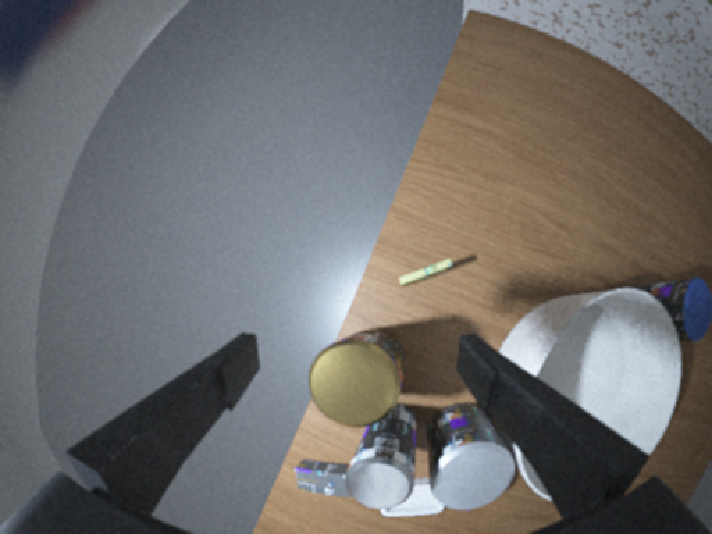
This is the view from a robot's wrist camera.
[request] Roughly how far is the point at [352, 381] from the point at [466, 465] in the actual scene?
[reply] 11.8 cm
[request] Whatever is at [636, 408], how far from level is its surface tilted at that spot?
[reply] 89 deg
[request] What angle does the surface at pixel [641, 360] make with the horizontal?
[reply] 89 deg
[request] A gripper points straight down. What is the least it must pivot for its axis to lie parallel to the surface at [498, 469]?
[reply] 90 deg
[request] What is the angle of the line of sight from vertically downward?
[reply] 14 deg
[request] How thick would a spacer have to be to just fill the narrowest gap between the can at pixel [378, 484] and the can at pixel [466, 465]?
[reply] 1.4 cm
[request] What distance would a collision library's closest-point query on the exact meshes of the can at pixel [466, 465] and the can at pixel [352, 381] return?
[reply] 6.0 cm
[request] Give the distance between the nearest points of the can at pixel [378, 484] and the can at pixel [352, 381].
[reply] 1.6 cm
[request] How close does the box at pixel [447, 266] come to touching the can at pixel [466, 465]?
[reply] 14.6 cm
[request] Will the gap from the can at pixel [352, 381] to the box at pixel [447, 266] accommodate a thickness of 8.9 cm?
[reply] Nope
